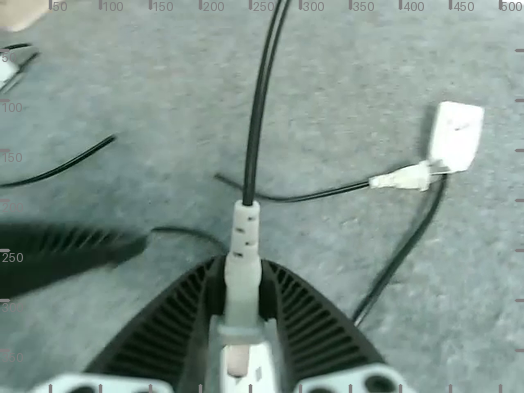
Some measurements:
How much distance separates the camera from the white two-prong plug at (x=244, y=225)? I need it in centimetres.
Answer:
11.7 centimetres
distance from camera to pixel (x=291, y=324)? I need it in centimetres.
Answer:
9.6 centimetres
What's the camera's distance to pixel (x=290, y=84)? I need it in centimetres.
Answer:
33.1 centimetres
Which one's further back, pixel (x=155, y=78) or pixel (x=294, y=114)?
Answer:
Pixel (x=155, y=78)
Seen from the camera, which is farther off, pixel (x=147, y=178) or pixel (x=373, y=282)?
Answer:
Pixel (x=147, y=178)
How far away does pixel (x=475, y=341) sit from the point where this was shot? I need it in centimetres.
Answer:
21.4 centimetres
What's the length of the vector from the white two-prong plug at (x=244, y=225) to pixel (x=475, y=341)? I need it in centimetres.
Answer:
17.5 centimetres
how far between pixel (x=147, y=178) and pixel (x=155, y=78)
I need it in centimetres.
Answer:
11.6 centimetres
